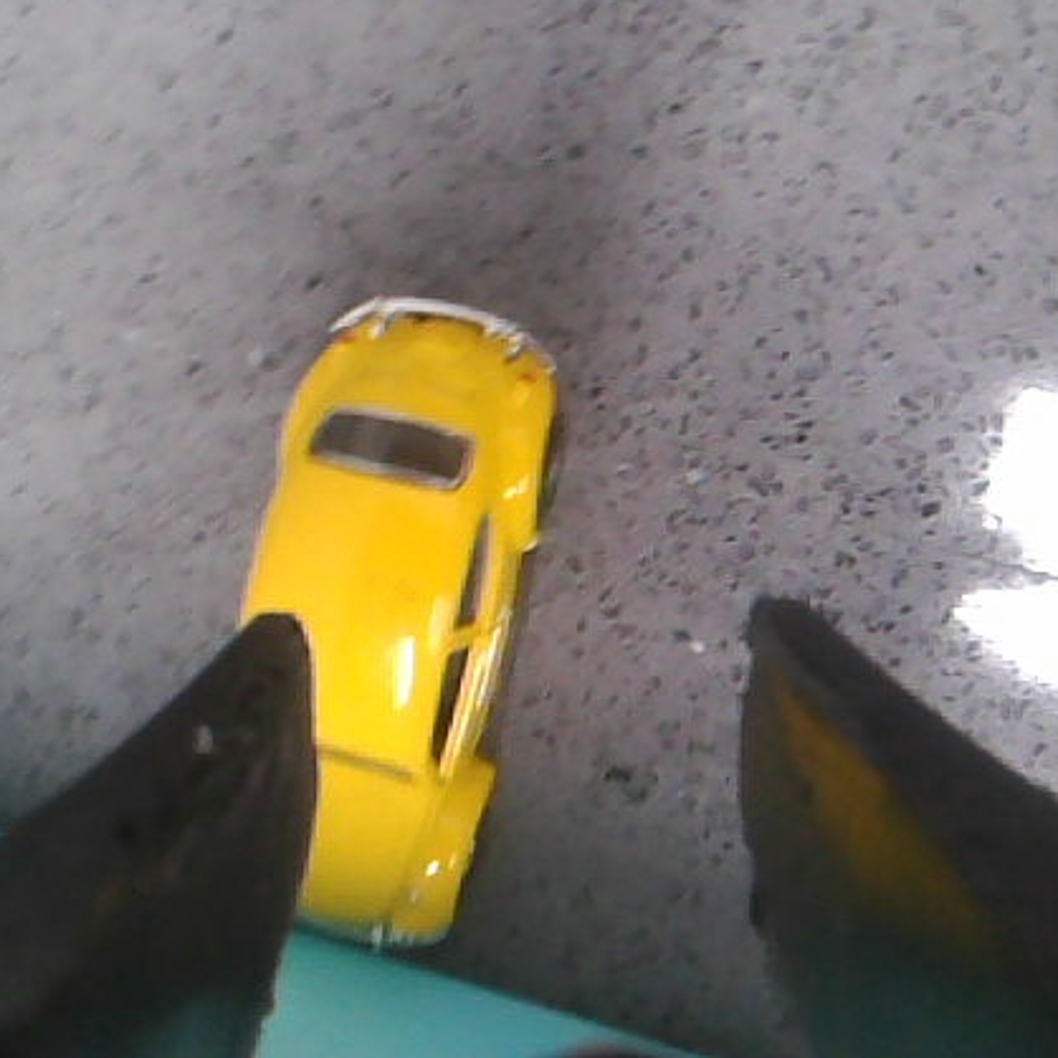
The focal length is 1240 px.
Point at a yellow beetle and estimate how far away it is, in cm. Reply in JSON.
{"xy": [423, 421], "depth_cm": 20.0}
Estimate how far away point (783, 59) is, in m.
0.213
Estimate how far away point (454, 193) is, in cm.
22.6
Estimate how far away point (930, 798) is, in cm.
7.8
